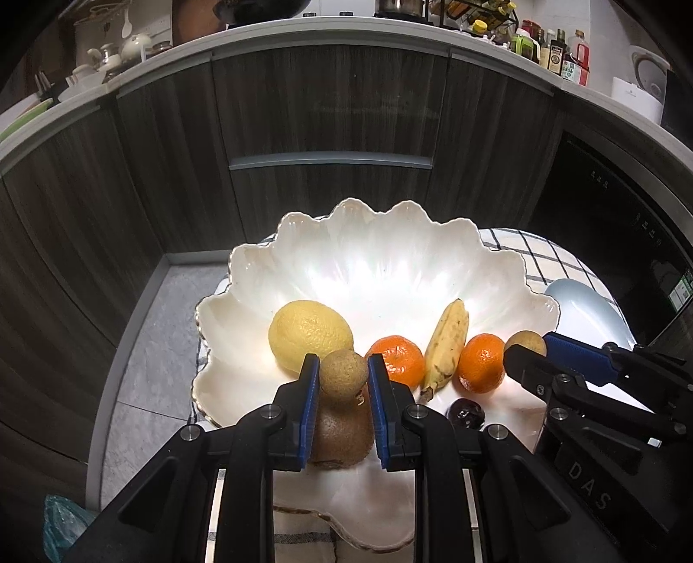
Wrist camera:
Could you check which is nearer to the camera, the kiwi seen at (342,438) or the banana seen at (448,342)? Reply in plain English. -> Of the kiwi seen at (342,438) and the banana seen at (448,342), the shallower in depth is the kiwi.
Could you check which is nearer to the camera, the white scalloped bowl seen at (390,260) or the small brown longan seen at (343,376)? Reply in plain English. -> Of the white scalloped bowl seen at (390,260) and the small brown longan seen at (343,376), the shallower in depth is the small brown longan.
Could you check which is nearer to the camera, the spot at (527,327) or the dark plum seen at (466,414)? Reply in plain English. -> Of the spot at (527,327) and the dark plum seen at (466,414), the shallower in depth is the dark plum seen at (466,414).
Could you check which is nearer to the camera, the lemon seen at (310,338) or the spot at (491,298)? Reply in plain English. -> Of the lemon seen at (310,338) and the spot at (491,298), the shallower in depth is the lemon seen at (310,338).
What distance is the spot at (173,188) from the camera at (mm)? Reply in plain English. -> Measured from the camera, the spot at (173,188) is 699 millimetres away.
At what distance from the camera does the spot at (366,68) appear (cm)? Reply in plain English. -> The spot at (366,68) appears at a camera distance of 47.6 centimetres.
